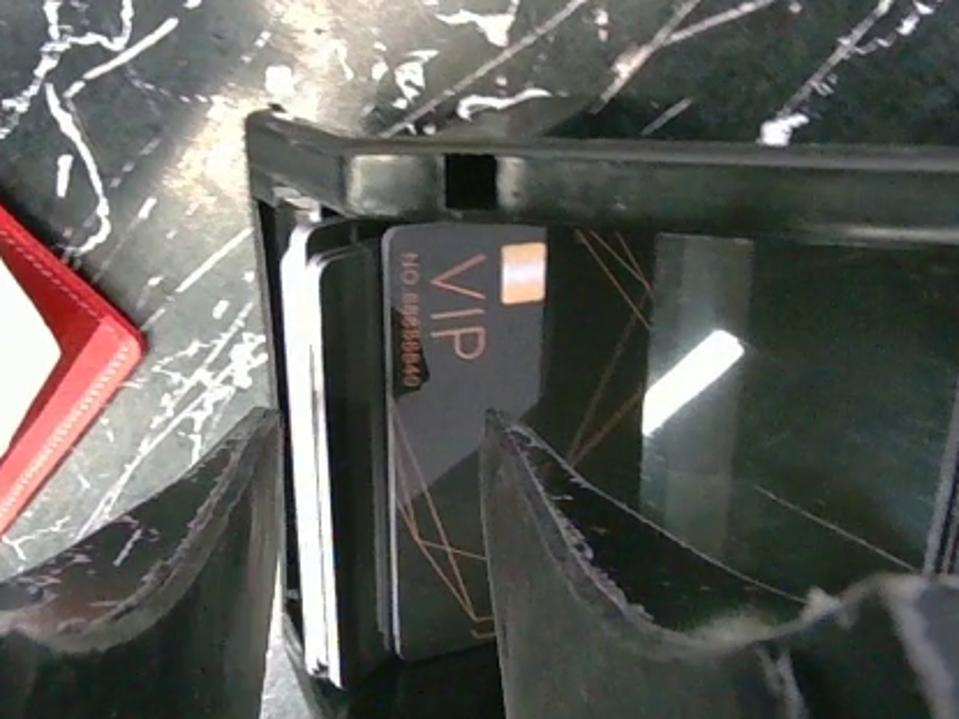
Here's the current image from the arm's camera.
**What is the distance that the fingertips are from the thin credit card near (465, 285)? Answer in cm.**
3.1 cm.

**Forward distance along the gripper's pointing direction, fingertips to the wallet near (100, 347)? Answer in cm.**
6.2 cm.

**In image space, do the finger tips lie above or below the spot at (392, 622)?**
Above.

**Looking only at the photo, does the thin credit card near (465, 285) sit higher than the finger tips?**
Yes.

